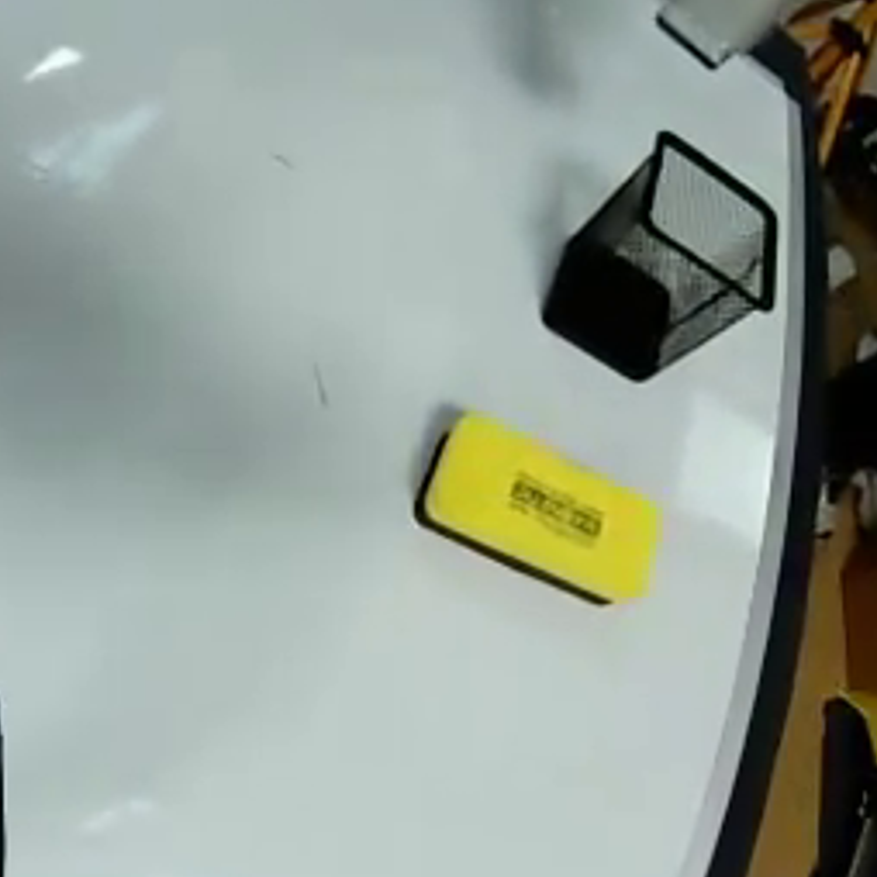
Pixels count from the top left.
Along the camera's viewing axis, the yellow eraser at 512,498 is 11.8 inches out.
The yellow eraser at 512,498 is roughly 2.0 inches across.
